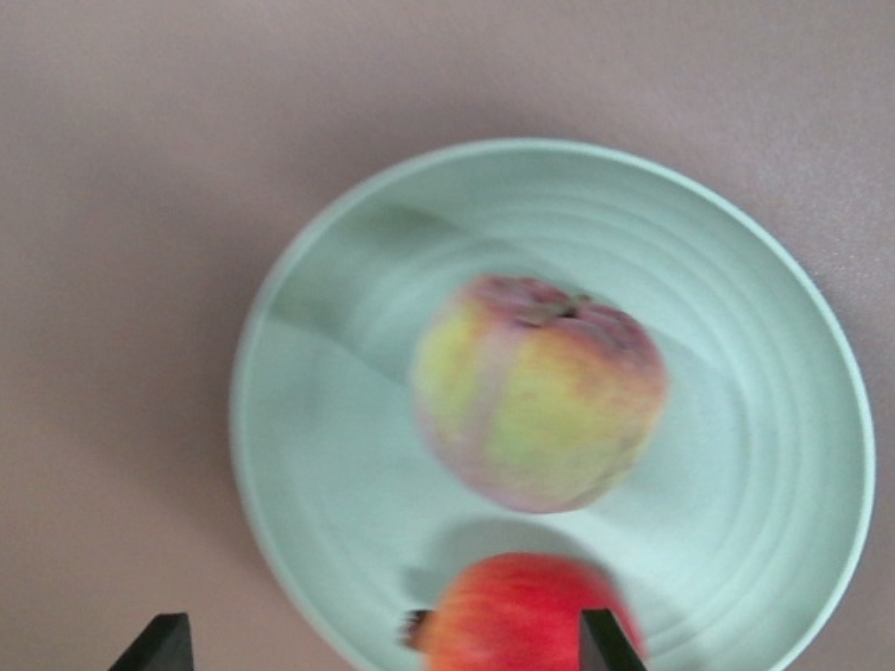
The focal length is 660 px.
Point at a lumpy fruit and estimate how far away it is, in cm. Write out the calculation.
Position in the image: (536, 392)
Edge pixels: (423, 339), (643, 449)
Apparent size = sqrt((643 - 423)^2 + (449 - 339)^2) = 246 px
Physical size: about 7.1 cm
Depth = focal length * physical size / apparent size = 660 * 7.1 / 246 = 19.0 cm
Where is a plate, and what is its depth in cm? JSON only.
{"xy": [324, 449], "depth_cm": 27.5}
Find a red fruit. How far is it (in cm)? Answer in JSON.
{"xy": [512, 668], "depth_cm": 20.0}
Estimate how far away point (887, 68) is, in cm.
19.2
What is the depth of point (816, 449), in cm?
21.5
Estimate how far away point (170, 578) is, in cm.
32.9
